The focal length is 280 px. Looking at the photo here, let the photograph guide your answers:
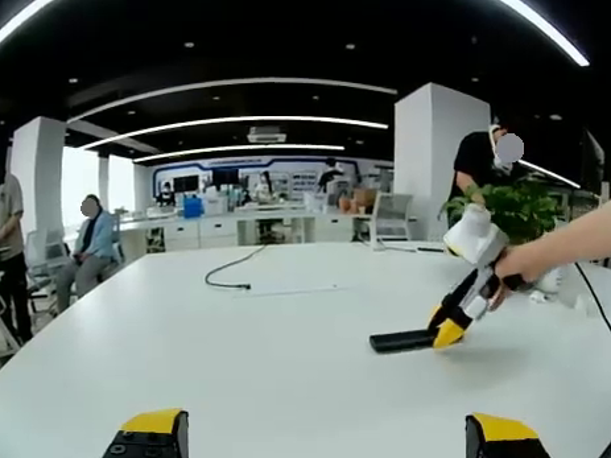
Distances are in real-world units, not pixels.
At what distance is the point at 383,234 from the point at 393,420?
2654mm

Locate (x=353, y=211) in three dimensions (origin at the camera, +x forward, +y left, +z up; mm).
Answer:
(2972, -505, 188)

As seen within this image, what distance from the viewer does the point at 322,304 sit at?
20.68 inches

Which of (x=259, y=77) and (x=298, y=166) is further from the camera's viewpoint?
(x=298, y=166)

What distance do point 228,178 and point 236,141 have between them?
2.618ft

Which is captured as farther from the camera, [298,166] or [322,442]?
[298,166]

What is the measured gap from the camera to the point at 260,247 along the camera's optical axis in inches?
42.99

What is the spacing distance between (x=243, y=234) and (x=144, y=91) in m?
2.473

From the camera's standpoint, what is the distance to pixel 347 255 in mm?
937

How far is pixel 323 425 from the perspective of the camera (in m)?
0.218

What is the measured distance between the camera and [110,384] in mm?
255

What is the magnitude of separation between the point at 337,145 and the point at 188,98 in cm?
287.0

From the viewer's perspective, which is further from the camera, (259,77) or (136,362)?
(259,77)

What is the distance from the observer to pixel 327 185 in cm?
369.2

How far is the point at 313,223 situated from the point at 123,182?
431.8cm

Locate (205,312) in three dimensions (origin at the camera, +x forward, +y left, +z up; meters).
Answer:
(0.492, 0.194, -0.151)

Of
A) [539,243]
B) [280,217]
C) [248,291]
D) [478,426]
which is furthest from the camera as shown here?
[280,217]

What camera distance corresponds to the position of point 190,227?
2573 mm

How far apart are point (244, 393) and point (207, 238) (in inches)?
97.45

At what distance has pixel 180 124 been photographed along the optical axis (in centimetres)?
448.6

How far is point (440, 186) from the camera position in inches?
112.45

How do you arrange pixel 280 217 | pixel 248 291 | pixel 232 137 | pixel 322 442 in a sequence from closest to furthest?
1. pixel 322 442
2. pixel 248 291
3. pixel 280 217
4. pixel 232 137

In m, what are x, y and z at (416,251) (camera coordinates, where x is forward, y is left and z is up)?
(1.001, -0.419, -0.077)
